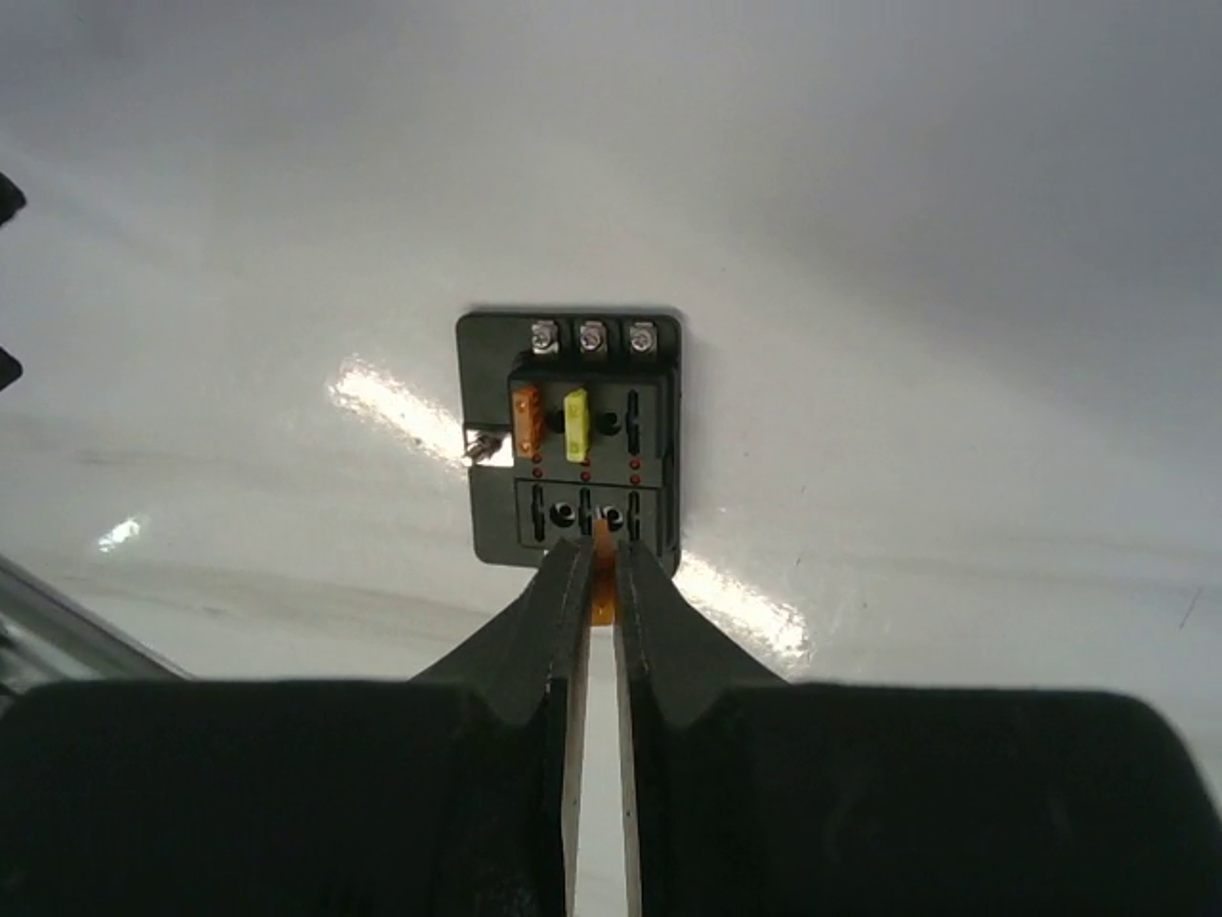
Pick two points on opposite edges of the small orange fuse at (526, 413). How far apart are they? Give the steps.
Actual size ≈ 2.0 cm
Edges: (526, 386), (526, 455)
Apparent size = 455 − 386 = 69 px
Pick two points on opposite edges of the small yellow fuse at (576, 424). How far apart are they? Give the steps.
Actual size ≈ 2.0 cm
Edges: (576, 390), (576, 463)
Apparent size = 463 − 390 = 73 px
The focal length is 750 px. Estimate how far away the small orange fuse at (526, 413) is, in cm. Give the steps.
Depth = focal length × actual size / apparent size = 750 × 2.0 / 69 = 21.7 cm
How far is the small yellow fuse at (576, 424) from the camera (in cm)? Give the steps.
Depth = focal length × actual size / apparent size = 750 × 2.0 / 73 = 20.5 cm
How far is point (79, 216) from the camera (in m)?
0.261
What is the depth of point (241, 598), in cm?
30.2
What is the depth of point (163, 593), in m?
0.312
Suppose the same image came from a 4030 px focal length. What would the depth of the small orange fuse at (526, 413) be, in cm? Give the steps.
Depth = focal length × actual size / apparent size = 4030 × 2.0 / 69 = 116.8 cm
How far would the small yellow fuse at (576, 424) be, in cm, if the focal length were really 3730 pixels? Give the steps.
Depth = focal length × actual size / apparent size = 3730 × 2.0 / 73 = 102.2 cm
